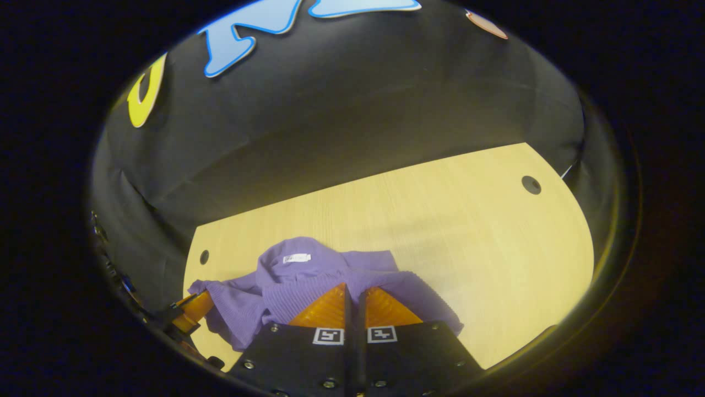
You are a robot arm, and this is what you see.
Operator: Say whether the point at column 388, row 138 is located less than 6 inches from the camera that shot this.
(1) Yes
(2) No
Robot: 2
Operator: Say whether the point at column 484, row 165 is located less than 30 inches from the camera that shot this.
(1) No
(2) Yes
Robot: 2
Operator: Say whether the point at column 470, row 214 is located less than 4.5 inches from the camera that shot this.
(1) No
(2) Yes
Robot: 1
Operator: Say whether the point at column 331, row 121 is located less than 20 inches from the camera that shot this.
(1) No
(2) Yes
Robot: 2
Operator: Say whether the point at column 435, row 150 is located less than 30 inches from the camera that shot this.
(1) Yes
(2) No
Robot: 1
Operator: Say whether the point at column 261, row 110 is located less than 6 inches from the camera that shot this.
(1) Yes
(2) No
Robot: 2
